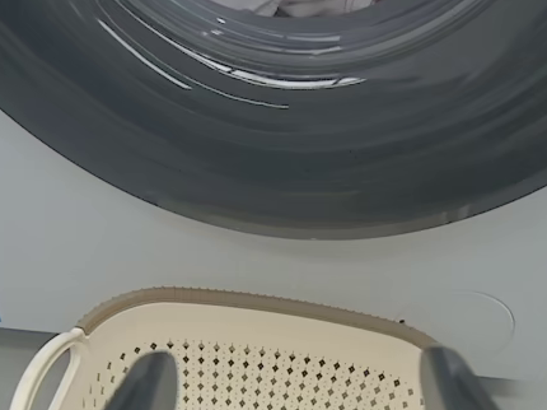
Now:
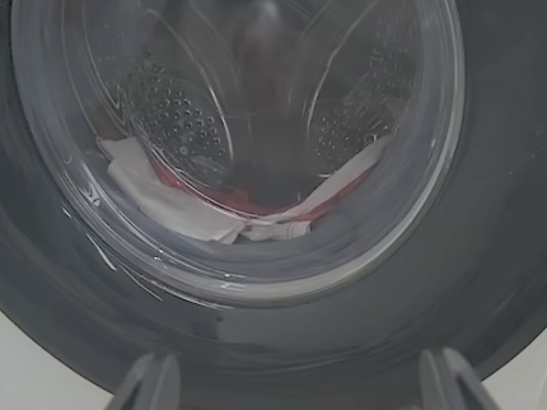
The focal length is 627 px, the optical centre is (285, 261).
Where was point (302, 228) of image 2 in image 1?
[363, 0]
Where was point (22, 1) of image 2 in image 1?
out of view
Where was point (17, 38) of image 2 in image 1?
out of view
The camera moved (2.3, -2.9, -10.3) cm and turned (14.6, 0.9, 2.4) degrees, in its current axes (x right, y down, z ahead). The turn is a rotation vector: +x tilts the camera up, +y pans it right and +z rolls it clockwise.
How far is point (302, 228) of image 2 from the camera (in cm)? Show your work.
Match in image 1: (363, 0)
Lens distortion: small
With the camera's turn undone = (363, 0) rotated by (-14.6, -0.9, -2.4) degrees = (341, 171)
Shift in y = 171 − 228 = -57 px
Pixels from centre = 171 − 261 = -90 px
Depth = (focal length × move down − pixels from centre × move ahead) ÷ shift = (627 × (-2.9) − (-90) × (-10.3)) ÷ (-57) = (-1818.3 − 927) ÷ (-57) = -2745.3 ÷ (-57) = 48.2 cm
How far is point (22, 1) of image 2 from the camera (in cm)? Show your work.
Match in image 1: out of view, so can't triangulate
Depth by eye ≈ 38.7 cm
